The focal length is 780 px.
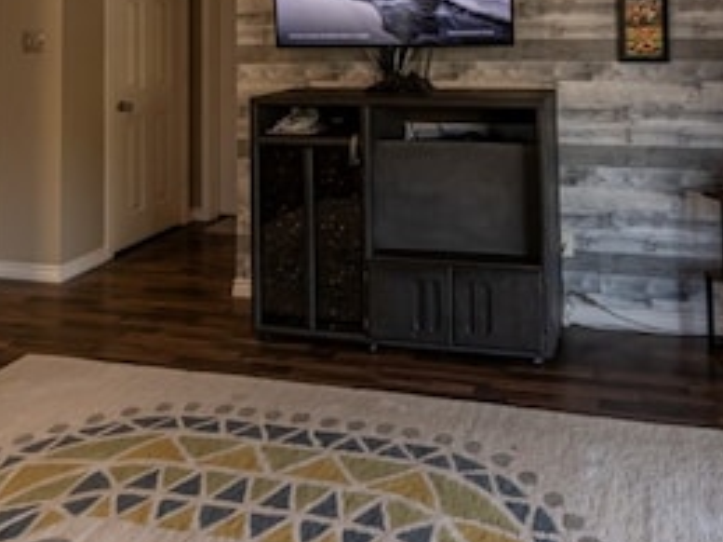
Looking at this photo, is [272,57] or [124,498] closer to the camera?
[124,498]

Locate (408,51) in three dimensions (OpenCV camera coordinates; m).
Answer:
(0.26, -1.12, 3.89)

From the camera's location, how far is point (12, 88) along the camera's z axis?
16.2 ft

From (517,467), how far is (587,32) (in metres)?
2.15

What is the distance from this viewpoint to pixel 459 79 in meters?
3.87

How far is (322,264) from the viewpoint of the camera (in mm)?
3736

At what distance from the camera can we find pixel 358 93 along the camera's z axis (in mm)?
3636

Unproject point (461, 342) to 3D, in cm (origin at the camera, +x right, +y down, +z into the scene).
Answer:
(47, 30, 348)

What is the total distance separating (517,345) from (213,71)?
380cm

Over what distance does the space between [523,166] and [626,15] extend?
0.92 metres

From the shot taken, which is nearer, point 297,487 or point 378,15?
point 297,487

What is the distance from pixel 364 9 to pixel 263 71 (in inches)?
28.0

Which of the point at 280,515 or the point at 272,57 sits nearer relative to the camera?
the point at 280,515

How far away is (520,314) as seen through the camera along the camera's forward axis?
11.0 ft

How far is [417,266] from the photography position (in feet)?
11.5

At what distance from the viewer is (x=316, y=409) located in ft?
10.0

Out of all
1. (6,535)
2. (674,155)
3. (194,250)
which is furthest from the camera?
(194,250)

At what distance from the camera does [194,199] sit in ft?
21.0

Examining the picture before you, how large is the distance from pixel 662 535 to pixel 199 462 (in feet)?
4.73

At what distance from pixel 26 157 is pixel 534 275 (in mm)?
3255

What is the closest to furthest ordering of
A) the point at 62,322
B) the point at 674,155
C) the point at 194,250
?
the point at 674,155 → the point at 62,322 → the point at 194,250

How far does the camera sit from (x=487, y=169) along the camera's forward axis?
3395mm

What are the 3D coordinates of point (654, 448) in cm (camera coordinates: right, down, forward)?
(99, 59, 258)
